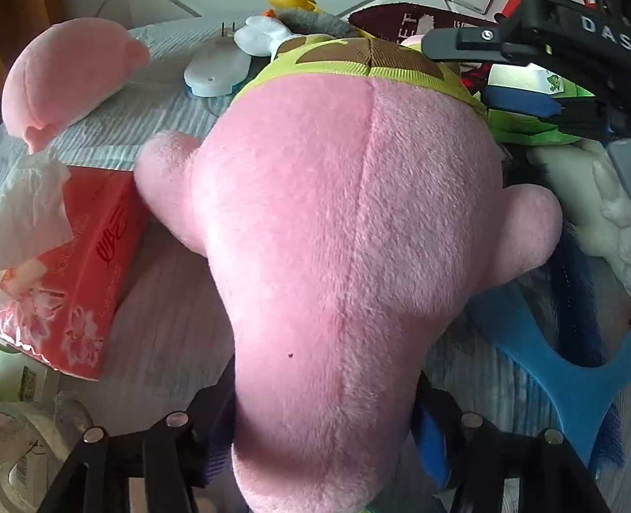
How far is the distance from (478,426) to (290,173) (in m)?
0.097

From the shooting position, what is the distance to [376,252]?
87 mm

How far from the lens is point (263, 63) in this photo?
0.272m

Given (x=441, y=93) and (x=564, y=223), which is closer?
(x=441, y=93)

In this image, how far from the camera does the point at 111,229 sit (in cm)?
13.4

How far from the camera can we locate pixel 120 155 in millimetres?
206

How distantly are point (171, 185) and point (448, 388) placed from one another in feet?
0.638

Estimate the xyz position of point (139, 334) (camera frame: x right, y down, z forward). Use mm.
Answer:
(-102, 43, 147)

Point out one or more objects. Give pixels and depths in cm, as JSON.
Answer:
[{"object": "pink star plush", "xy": [351, 258], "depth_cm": 8.7}, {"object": "cluttered bench", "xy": [167, 117], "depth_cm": 23.3}]

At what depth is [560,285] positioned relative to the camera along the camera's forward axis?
0.663ft

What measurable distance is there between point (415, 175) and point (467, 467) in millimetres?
86

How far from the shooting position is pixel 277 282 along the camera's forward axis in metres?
0.089

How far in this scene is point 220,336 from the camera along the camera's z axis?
0.509ft

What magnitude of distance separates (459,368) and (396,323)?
0.118 meters

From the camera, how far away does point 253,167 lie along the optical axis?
0.325 ft

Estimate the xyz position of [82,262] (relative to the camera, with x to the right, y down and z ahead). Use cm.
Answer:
(-11.5, 0.0, 11.5)

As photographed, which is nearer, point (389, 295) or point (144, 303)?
point (389, 295)

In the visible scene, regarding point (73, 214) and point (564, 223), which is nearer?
point (73, 214)
